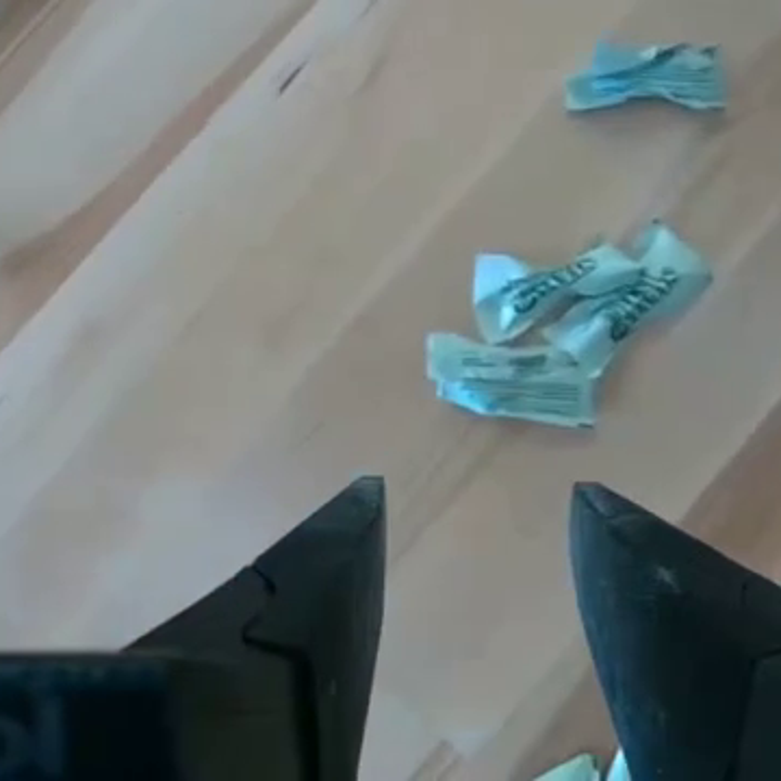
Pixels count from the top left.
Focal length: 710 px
In the approach direction, what's the distance between the fingertips and the crinkled packet at pixel (x=517, y=293) in centimetres? 15.1
so is the crinkled packet at pixel (x=517, y=293) left of the tool tip or what
Write 1 for yes and 0 for no. 0
How big a vertical shift, in the gripper's frame, aims the gripper at the crinkled packet at pixel (x=517, y=293) in centimetres? up by 0.4
